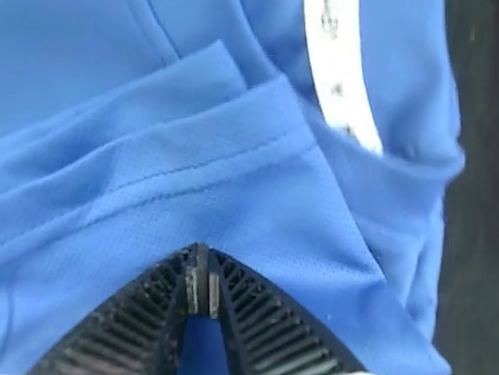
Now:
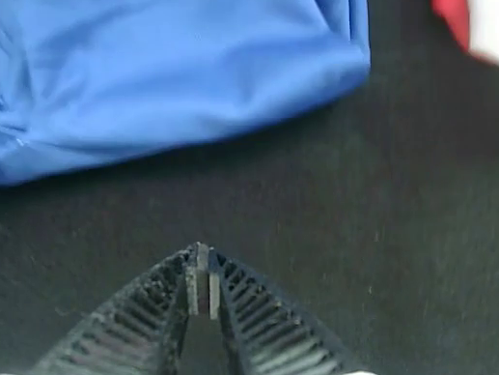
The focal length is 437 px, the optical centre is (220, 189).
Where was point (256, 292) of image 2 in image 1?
on the gripper
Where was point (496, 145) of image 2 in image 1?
out of view
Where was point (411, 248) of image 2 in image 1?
out of view
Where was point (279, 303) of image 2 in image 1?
on the gripper
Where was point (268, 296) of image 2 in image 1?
on the gripper
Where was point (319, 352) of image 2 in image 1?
on the gripper
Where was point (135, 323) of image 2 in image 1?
on the gripper
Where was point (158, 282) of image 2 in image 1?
on the gripper
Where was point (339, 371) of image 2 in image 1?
on the gripper
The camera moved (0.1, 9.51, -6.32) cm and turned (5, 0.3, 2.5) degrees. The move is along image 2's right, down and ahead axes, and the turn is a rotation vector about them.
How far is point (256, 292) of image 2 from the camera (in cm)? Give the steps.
Same point in image 1: it moves with the camera, so can't triangulate
Depth ≈ 10.6 cm
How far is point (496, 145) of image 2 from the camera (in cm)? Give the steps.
Same point in image 1: out of view, so can't triangulate
Depth ≈ 19.7 cm
